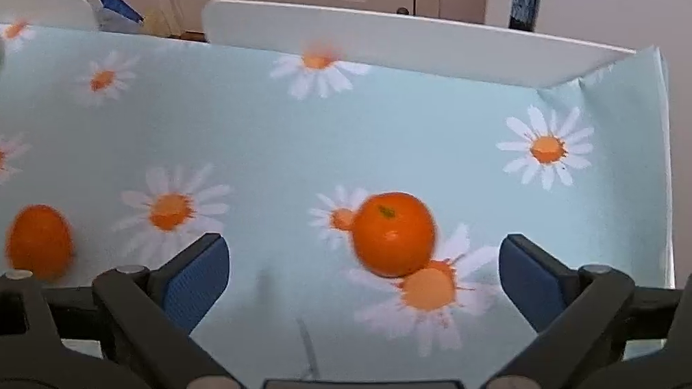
Looking at the small orange fruit located at column 394, row 232, how wide is it? [inches] Tell me briefly. About 1.4 in across.
